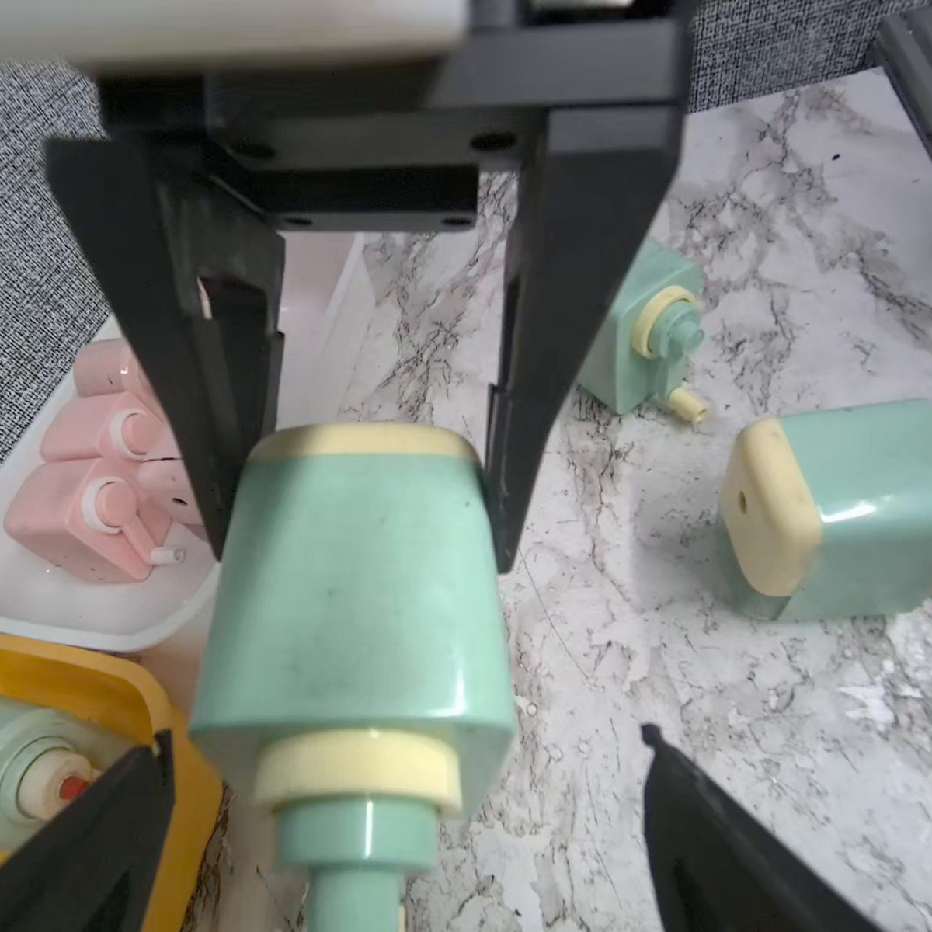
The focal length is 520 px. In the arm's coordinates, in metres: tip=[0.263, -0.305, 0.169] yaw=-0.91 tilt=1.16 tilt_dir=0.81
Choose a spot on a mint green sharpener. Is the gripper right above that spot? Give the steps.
Mint green sharpener: pixel (652, 335)
Going straight down, the gripper lands at: (392, 769)
Offset right in the picture: about 0.107 m
Offset up in the picture: about 0.198 m
Picture right, in the arm's axes = (cos(yaw), sin(yaw)) = (cos(-0.91), sin(-0.91)) = (0.614, -0.790)
Picture up, in the arm's axes = (-sin(yaw), cos(yaw)) = (0.790, 0.614)
Move = offset right * picture right + offset up * picture up = 0.107 * (0.614, -0.790) + 0.198 * (0.790, 0.614) = (0.222, 0.037) m
New position = tip + move = (0.263, -0.305) + (0.222, 0.037) = (0.485, -0.268) m
Distance to move = sqrt(0.222^2 + 0.037^2) = 0.225 m
Lined up (within 0.02 m)? 0.225 >= 0.02, so no
